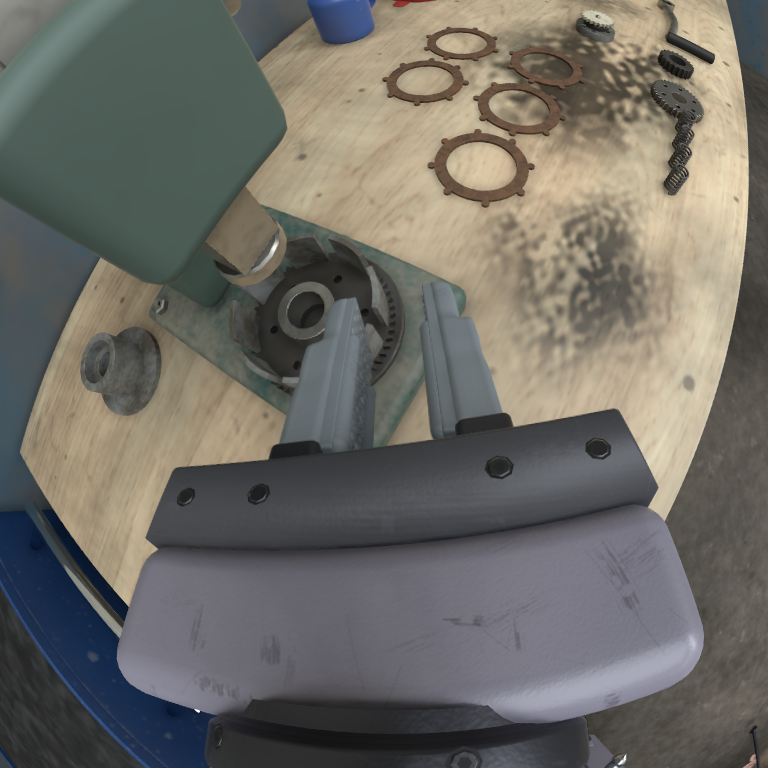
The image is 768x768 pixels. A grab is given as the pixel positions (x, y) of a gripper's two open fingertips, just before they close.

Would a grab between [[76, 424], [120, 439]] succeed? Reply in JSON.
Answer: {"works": false, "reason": "misses"}

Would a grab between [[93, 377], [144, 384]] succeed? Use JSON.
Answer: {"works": true}

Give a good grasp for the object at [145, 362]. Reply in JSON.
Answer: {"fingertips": [[97, 403], [126, 323]]}

